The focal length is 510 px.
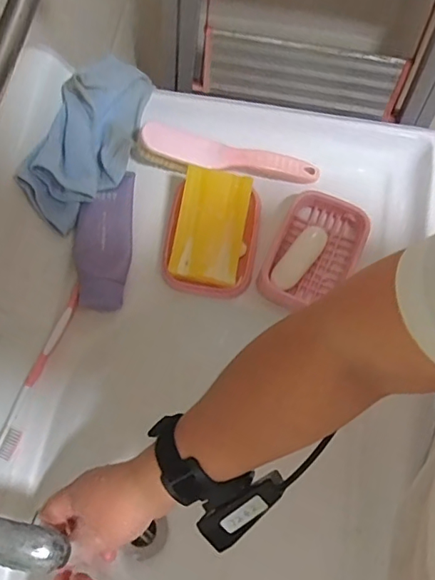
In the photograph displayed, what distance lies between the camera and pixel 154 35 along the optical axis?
0.865 m

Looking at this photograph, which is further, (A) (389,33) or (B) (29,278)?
(A) (389,33)

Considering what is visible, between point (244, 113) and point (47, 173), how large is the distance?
0.729 feet

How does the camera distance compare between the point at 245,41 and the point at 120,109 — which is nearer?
the point at 120,109

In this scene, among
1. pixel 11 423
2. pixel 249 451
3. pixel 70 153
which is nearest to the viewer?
pixel 249 451

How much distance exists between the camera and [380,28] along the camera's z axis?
0.841 meters

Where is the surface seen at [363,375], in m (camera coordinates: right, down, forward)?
(0.084, 0.049, 0.293)

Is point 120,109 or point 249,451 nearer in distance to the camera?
point 249,451

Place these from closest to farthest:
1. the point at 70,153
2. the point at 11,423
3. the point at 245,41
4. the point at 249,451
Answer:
the point at 249,451
the point at 11,423
the point at 70,153
the point at 245,41

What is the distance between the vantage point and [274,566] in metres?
0.576

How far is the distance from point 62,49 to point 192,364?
0.394 metres

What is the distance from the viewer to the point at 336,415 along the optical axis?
1.039 ft

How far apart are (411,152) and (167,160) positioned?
0.268m

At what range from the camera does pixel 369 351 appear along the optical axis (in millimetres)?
274

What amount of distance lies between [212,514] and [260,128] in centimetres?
40.1

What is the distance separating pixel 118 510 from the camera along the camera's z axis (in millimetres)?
378

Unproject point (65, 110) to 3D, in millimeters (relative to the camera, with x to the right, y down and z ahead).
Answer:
(-157, -185, 530)

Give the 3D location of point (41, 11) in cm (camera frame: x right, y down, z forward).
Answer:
(-19.1, -30.2, 56.2)

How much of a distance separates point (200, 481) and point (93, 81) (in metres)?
0.418

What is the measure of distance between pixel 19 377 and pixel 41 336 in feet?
0.144

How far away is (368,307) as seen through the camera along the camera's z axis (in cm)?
27.9

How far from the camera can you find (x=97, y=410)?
546 mm

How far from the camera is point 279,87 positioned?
87.5 cm
